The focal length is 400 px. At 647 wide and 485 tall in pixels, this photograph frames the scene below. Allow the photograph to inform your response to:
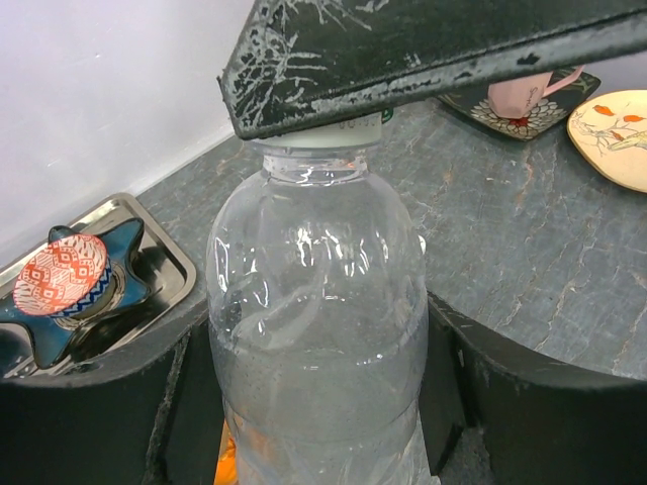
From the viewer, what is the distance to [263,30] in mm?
68

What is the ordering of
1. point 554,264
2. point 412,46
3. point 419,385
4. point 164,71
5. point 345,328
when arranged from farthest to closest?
point 164,71 → point 554,264 → point 419,385 → point 345,328 → point 412,46

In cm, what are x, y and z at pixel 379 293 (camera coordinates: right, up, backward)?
(1.1, -1.1, -9.0)

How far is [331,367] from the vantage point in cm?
8.5

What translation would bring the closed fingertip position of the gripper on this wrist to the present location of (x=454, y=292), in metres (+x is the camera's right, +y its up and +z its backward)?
(0.149, -0.039, -0.316)

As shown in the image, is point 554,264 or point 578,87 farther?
point 578,87

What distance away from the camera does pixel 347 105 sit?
68mm

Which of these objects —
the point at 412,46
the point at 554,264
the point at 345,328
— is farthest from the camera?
the point at 554,264

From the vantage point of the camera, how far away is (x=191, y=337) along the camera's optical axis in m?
0.095

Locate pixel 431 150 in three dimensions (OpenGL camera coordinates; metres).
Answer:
(0.155, 0.143, -0.603)

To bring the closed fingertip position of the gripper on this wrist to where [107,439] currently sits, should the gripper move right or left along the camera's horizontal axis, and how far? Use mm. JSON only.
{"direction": "left", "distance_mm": 31}

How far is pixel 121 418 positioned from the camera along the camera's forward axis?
2.42 inches

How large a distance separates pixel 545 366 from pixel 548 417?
0.076 ft

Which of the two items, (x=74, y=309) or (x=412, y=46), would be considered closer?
(x=412, y=46)

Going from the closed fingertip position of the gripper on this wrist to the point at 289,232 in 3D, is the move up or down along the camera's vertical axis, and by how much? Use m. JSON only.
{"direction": "up", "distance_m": 0.021}

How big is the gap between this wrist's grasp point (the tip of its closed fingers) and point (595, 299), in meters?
0.416

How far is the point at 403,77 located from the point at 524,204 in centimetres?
52.0

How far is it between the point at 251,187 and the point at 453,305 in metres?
0.402

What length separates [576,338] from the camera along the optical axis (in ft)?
1.362

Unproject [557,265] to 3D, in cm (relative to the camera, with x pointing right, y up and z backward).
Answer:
(27.0, -2.5, -46.5)

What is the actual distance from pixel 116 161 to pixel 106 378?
64.8 cm

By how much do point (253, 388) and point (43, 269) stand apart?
559 millimetres

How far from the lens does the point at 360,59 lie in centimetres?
6.5

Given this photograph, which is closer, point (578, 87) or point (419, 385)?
point (419, 385)

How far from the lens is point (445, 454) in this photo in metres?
0.104

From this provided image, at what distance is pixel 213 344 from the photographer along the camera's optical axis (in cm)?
10.0
